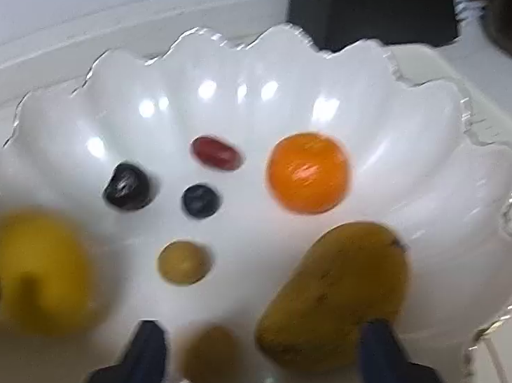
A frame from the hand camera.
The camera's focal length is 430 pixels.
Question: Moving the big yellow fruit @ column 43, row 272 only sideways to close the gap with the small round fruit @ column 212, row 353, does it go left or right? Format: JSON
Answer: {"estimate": "right"}

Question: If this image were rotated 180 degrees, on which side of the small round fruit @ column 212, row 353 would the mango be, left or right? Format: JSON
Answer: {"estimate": "left"}

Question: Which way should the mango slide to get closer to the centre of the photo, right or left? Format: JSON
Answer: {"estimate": "left"}

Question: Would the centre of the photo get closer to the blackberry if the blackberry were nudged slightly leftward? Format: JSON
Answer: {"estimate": "no"}

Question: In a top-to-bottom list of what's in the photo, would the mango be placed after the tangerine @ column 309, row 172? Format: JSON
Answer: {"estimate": "yes"}

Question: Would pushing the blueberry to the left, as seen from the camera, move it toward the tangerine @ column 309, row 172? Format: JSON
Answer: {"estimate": "no"}

